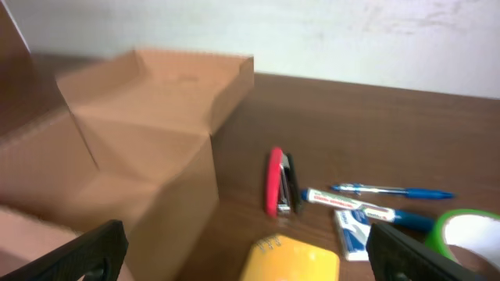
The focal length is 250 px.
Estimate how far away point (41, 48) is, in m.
0.850
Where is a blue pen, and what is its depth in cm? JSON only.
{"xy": [417, 193], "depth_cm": 30.1}
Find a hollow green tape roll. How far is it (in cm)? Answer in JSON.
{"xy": [466, 229], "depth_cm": 23.9}
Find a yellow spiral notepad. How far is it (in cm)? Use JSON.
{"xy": [287, 260], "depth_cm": 23.7}
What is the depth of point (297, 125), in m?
0.443
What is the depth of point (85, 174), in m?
0.342
